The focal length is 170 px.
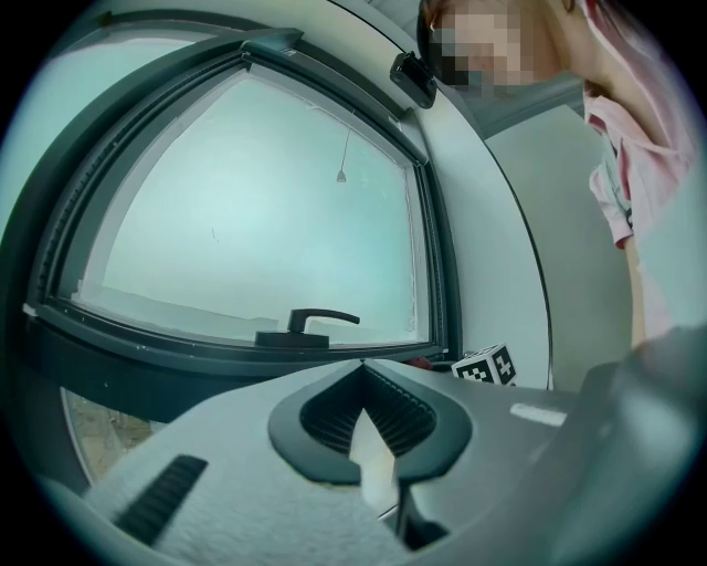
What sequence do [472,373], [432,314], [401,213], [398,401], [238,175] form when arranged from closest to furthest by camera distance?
[398,401] < [472,373] < [238,175] < [432,314] < [401,213]

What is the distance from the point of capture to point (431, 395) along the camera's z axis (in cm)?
6.2

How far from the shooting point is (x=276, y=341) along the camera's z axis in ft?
0.725

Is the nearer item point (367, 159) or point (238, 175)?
point (238, 175)

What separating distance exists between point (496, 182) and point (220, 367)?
831 millimetres

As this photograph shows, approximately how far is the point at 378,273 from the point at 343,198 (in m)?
0.220

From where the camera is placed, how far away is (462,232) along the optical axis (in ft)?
1.699

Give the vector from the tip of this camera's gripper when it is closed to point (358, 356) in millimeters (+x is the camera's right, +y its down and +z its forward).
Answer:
(-3, 78, 164)

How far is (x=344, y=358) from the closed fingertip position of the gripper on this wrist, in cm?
16.7

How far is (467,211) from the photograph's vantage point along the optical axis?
510 millimetres

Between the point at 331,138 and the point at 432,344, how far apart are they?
0.690 metres

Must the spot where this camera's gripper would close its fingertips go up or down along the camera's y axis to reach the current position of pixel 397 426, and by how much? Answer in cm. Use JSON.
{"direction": "down", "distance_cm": 2.6}

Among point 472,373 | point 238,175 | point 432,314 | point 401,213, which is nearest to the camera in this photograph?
point 472,373

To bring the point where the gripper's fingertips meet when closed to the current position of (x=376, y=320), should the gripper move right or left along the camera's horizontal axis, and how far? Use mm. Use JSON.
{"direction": "right", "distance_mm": 43}

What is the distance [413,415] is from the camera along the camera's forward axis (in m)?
0.063

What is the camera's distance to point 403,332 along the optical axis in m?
0.462

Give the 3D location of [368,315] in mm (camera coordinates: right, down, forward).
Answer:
(30, 83, 392)

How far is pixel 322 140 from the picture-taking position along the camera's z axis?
402 millimetres

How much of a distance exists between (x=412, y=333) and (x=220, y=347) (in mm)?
475

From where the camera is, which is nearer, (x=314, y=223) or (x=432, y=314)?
(x=314, y=223)

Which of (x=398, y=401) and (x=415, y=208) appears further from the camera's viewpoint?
(x=415, y=208)

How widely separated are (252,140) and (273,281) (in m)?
0.332

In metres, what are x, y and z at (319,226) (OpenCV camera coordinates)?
(-0.079, -0.121, 0.353)

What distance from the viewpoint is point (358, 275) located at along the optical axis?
15.56 inches

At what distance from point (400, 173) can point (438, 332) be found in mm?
659

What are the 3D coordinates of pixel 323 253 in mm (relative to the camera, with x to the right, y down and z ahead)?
(-69, -57, 346)

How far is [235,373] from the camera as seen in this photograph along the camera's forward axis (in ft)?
0.488
